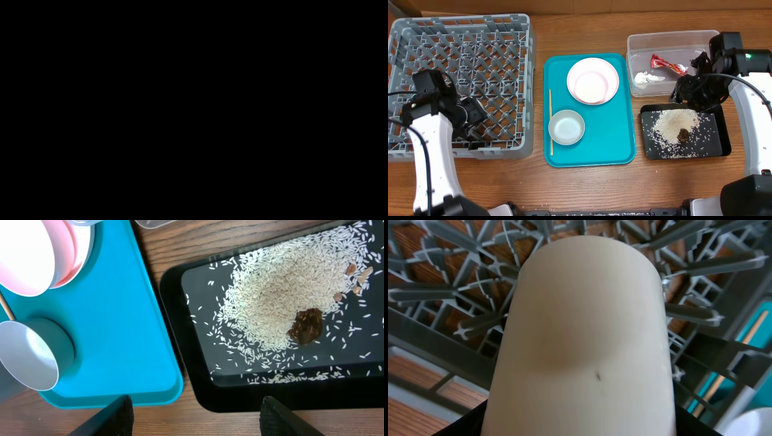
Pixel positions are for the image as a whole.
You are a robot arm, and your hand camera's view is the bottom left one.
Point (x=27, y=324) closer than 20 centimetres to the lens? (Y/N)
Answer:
N
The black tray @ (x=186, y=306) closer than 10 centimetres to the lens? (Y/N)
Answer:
N
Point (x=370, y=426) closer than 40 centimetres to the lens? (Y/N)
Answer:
Y
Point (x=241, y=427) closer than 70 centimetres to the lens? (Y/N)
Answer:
Y
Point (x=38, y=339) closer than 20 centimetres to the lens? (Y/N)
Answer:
N
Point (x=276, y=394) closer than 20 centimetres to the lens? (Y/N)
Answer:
N
